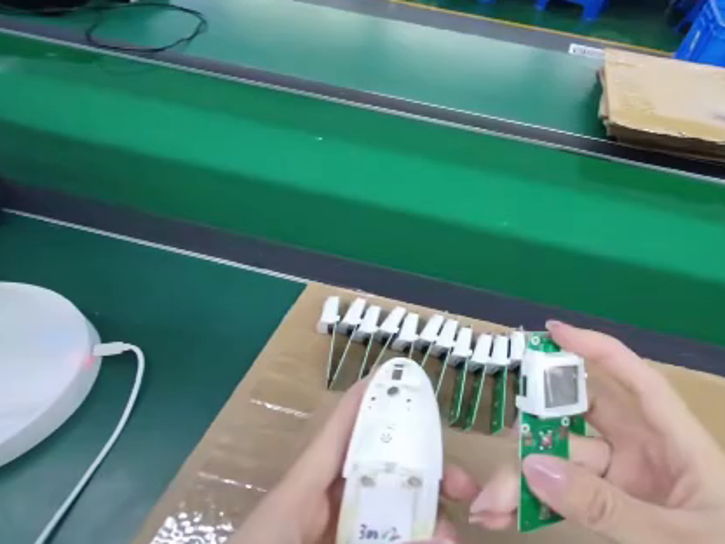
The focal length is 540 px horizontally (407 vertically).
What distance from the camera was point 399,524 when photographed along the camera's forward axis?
0.241 meters

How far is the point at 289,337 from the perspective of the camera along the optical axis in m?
0.429

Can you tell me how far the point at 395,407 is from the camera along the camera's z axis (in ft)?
0.884

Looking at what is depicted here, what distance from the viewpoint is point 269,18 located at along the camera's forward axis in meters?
0.928

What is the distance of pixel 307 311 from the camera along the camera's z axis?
0.439 m

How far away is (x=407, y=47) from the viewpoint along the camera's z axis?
89.4cm

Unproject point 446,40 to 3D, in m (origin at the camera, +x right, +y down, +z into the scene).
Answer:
(0.154, -0.574, 0.929)

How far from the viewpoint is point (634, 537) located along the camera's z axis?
0.628 feet

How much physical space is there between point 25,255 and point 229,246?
0.184 meters

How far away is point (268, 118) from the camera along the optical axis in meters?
0.650

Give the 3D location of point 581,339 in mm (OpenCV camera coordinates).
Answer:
(89, 36, 219)

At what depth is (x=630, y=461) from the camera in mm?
223

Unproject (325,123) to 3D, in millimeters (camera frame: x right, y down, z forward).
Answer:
(-45, -237, 640)
